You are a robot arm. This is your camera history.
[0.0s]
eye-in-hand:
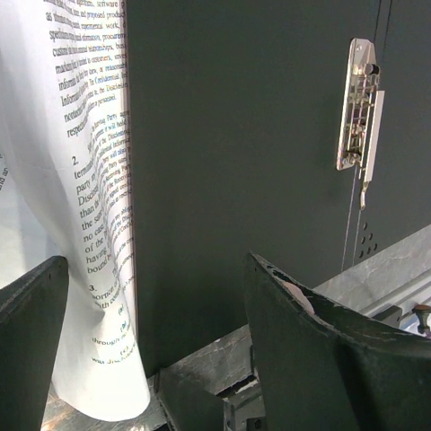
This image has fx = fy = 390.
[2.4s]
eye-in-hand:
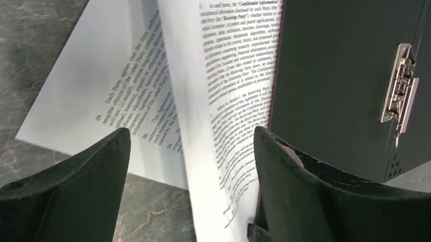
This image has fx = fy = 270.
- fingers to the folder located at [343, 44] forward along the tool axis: 12.6 centimeters
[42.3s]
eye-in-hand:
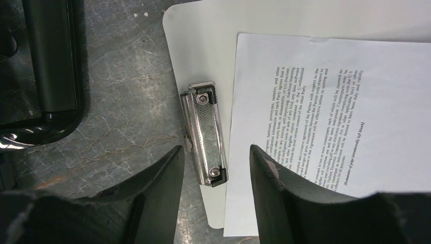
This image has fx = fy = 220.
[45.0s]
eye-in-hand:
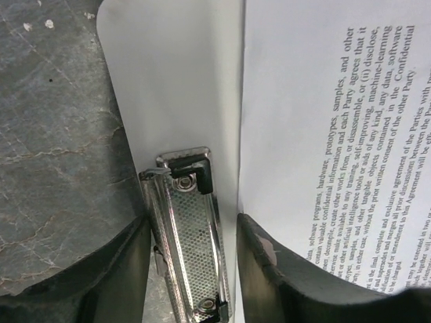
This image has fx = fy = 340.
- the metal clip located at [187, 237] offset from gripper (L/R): Left by 0.2 centimeters
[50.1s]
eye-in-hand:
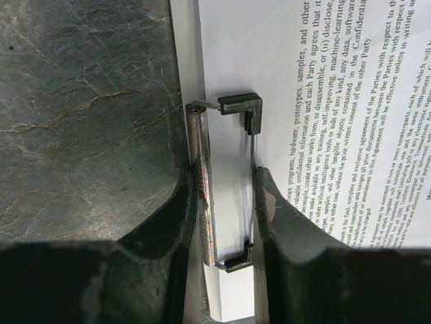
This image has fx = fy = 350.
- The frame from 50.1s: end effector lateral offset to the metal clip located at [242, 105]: Right by 0.5 centimeters
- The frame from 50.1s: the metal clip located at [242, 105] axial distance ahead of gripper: 0.9 centimeters
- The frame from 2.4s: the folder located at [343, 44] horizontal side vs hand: Right
